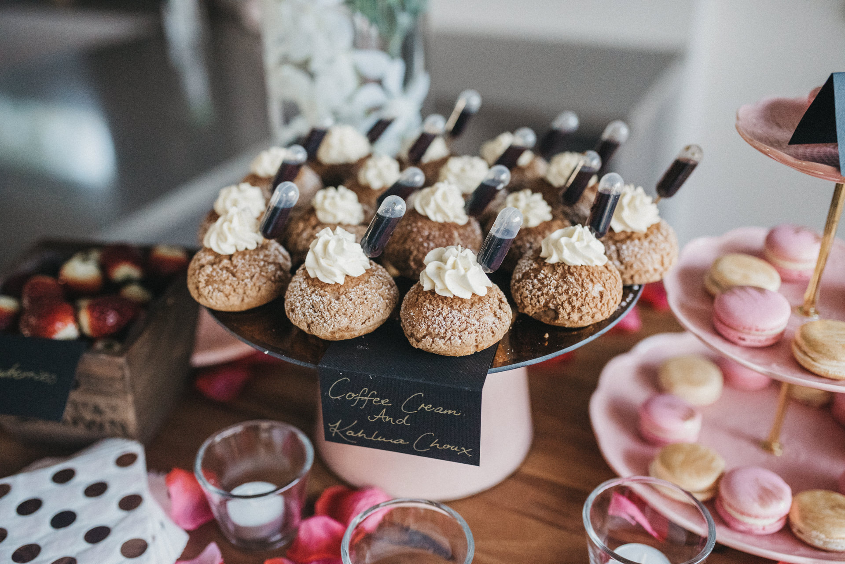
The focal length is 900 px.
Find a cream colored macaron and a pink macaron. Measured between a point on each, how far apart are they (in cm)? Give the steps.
Cream colored macaron: at (740, 273), depth ≈ 56.5 cm
Pink macaron: at (750, 316), depth ≈ 51.8 cm
Gap in the image plane ≈ 2.7 cm
Depth gap = 56.5 - 51.8 = 4.7 cm
Straight-line distance = √(gap in the image plane² + depth gap²) = √(2.7² + 4.7²) = 5.4 cm
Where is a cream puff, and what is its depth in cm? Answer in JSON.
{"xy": [339, 290], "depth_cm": 49.5}
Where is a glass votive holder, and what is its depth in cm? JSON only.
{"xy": [256, 481], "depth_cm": 55.9}
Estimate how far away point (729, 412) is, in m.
0.608
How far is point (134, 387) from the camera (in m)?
0.564
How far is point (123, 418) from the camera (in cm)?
57.2
